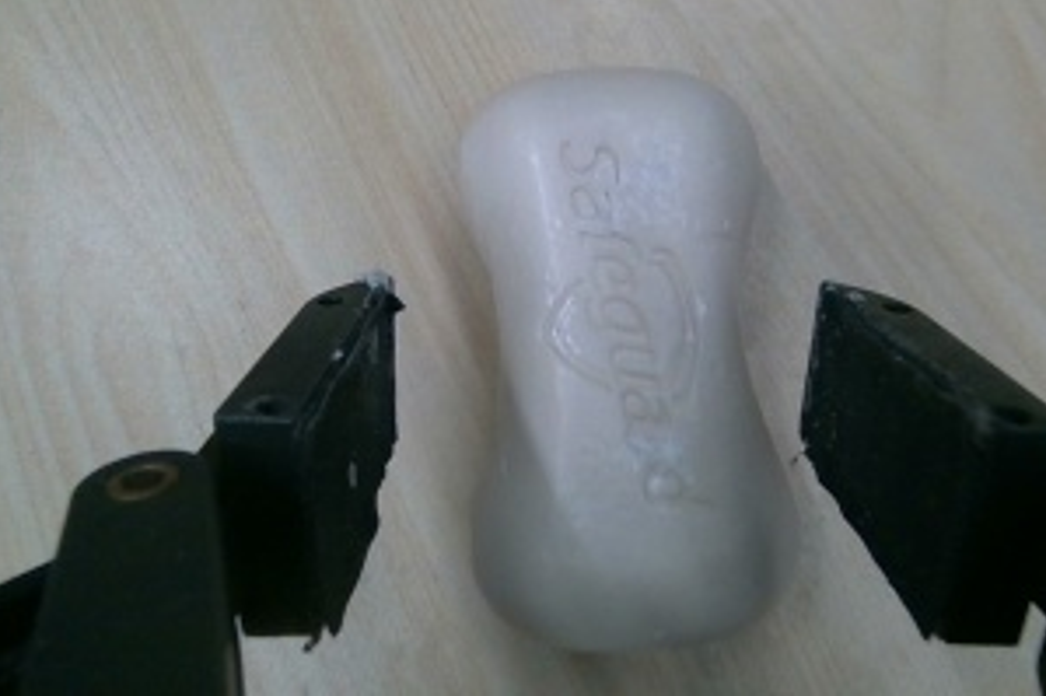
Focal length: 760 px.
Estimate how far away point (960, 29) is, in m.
0.16
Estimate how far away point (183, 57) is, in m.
0.15
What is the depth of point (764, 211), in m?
0.15
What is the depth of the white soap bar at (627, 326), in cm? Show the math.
Actual size ≈ 9.0 cm
Edges: (619, 70), (639, 643)
Size in the image = sqrt((639 - 619)^2 + (643 - 70)^2) = 573 px
Depth = focal length * actual size / size in the image = 760 * 9.0 / 573 = 11.9 cm
